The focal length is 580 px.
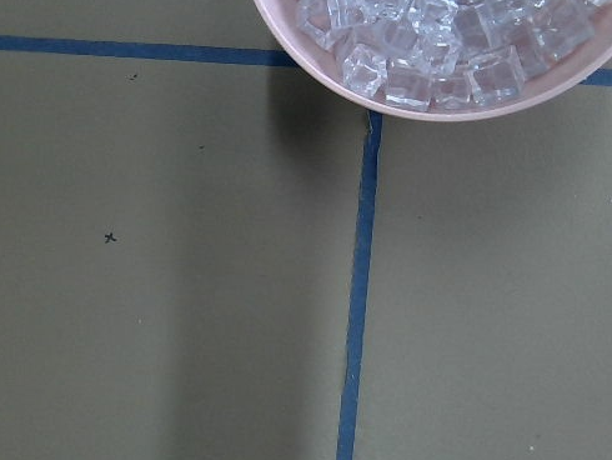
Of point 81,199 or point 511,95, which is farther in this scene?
point 81,199

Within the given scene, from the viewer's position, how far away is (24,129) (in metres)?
0.394

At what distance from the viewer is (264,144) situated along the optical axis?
374 mm

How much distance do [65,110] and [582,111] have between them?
0.335 meters

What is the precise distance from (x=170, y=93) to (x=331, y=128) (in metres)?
0.110

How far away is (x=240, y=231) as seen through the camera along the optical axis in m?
0.378

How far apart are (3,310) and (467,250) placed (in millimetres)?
313

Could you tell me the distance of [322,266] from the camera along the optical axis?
372 mm

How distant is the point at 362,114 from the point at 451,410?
0.194 m

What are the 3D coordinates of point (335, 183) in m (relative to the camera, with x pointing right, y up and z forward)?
(0.019, 0.030, 0.369)

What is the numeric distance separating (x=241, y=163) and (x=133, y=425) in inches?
7.41

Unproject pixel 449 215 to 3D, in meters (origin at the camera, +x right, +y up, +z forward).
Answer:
(0.090, 0.009, 0.361)

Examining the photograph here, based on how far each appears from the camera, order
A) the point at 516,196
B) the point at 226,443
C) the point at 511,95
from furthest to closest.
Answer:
the point at 226,443 → the point at 516,196 → the point at 511,95

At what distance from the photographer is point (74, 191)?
39.1 centimetres

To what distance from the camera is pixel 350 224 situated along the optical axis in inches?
14.53

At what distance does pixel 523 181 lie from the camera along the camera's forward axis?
35.5 centimetres

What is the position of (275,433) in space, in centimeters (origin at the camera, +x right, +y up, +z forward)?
(-2.0, -13.1, 37.9)

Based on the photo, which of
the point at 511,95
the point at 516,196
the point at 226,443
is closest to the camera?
the point at 511,95

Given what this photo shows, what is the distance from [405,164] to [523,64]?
0.313 ft

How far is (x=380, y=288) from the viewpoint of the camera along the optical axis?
36.8 centimetres

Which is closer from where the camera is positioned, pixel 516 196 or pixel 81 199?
pixel 516 196

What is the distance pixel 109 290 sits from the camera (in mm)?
390

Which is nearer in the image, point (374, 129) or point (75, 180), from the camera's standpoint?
point (374, 129)
